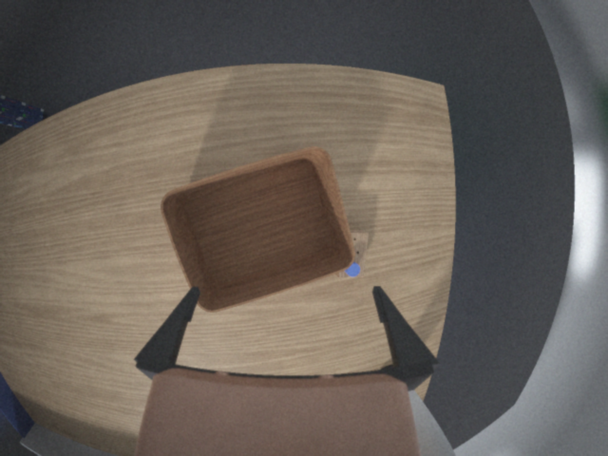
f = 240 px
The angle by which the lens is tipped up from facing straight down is 14°.
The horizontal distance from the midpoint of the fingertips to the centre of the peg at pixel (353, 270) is 0.17 metres.
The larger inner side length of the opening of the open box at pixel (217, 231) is 0.23 metres.
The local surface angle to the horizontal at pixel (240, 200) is 0°.
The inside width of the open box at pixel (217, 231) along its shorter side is 0.17 metres.
